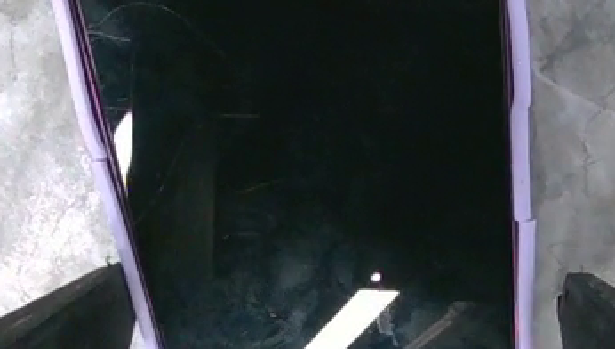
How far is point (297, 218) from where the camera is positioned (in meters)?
0.139

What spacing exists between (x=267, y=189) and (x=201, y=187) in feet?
0.038

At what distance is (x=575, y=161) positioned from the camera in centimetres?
14.2

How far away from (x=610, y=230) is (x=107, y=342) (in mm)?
97

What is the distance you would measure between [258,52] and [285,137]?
0.050 ft

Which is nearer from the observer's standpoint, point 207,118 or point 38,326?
point 38,326

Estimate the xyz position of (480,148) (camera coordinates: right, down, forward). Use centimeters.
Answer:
(3.0, -0.4, 13.2)

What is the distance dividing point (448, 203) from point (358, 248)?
0.018 m

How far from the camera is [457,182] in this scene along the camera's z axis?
0.134 metres

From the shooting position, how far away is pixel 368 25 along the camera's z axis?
0.125 m

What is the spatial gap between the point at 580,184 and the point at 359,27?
0.177ft

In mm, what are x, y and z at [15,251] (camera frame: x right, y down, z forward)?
(-59, 16, 162)

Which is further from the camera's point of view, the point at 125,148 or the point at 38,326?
the point at 125,148

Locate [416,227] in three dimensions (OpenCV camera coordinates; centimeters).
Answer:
(2.0, 0.9, 13.8)

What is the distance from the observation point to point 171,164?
0.452 ft

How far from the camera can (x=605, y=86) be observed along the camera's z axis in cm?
13.6

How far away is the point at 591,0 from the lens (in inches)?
5.15

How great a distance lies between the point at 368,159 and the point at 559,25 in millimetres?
41

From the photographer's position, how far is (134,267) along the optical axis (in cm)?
14.7

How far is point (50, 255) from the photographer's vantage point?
16.2 cm
